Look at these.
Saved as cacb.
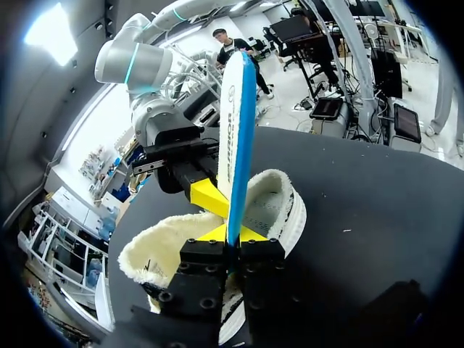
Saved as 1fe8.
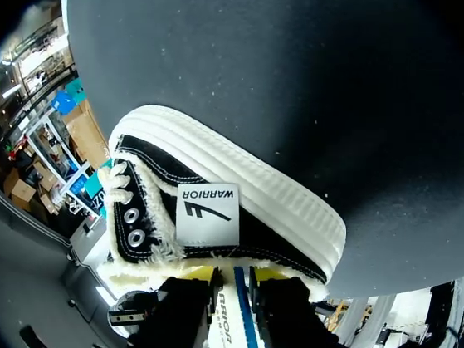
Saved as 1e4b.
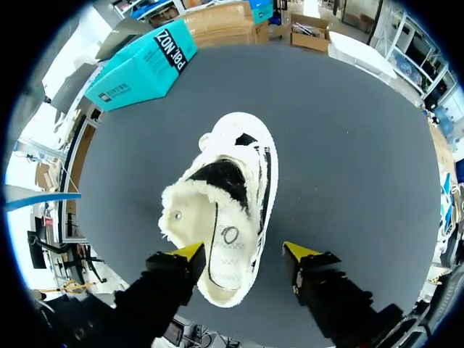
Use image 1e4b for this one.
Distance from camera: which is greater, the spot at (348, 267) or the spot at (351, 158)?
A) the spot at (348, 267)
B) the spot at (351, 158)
B
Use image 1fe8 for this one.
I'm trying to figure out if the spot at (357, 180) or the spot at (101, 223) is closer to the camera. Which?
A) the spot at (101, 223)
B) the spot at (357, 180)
B
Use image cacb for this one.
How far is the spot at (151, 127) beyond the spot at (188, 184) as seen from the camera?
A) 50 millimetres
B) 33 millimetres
A
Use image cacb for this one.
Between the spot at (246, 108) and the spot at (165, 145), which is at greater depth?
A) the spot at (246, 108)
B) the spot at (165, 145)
B
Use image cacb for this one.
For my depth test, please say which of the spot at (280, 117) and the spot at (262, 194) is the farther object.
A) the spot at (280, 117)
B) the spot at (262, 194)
A
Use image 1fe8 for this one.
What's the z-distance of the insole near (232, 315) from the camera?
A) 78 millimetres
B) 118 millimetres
A
